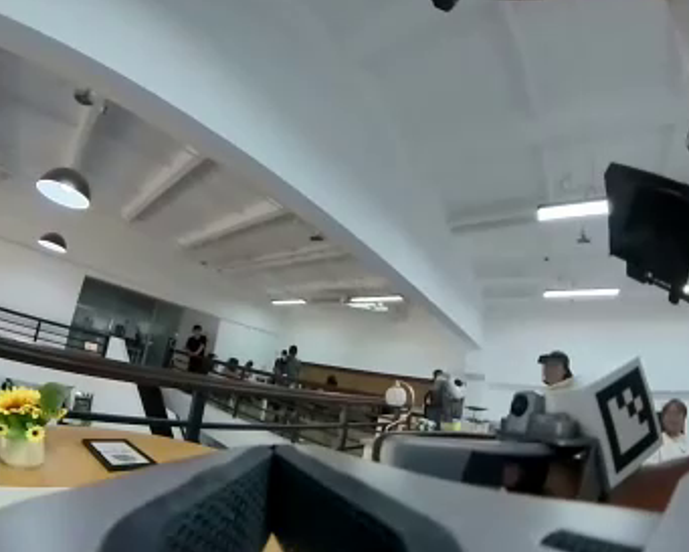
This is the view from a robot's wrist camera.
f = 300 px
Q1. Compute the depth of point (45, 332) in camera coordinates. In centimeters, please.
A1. It's 370.4 centimeters away.

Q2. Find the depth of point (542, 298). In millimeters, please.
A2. Maybe 5641 millimeters.

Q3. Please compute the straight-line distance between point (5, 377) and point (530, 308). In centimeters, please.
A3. Around 958.0 centimeters, point to point.

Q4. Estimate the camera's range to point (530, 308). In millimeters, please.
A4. About 5652 millimeters.

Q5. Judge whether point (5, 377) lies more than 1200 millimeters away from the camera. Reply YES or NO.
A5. YES

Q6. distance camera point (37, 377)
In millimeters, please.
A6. It's roughly 3342 millimeters from the lens.

